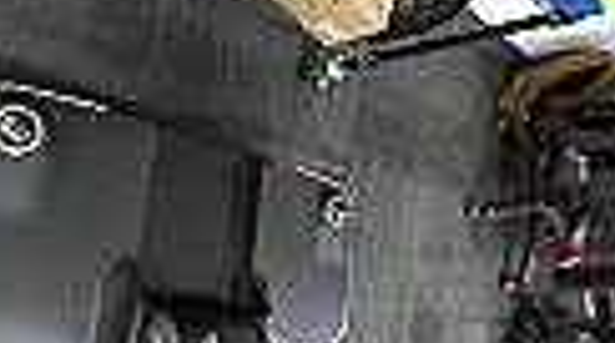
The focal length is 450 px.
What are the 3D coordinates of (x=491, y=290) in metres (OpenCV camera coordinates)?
(0.731, 0.474, 1.872)

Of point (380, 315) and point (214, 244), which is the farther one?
point (380, 315)

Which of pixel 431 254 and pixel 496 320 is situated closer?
pixel 431 254

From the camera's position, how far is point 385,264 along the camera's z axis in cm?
140.9

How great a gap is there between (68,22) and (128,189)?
39.6cm

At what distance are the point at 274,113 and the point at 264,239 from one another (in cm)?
45.4

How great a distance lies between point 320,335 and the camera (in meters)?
0.79

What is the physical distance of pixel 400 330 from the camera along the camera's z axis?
57.66 inches

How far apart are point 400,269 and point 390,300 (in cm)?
10.1

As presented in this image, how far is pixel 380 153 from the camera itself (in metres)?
1.39

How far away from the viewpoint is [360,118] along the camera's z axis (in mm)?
1320

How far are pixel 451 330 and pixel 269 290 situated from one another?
46.12 inches

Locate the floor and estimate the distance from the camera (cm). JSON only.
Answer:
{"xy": [168, 32], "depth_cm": 90.8}

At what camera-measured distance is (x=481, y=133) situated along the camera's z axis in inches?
70.92

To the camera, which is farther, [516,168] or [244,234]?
[516,168]

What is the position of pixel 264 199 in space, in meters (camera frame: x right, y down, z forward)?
(-0.071, 0.045, 0.739)

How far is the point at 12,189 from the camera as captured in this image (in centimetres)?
48.4

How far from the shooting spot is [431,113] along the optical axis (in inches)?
61.59
